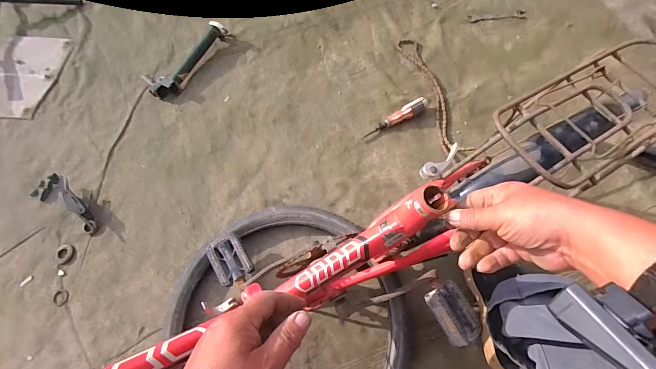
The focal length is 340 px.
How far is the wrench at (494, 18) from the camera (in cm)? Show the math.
Edges: (467, 18), (526, 14)
Actual span across the line of sight ~ 16.7 cm
Apparent span = sqrt((526 - 467)**2 + (18 - 14)**2) = 59 px
Distance = focal length * actual span / apparent span = 340 * 16.7 / 59 = 96.2 cm
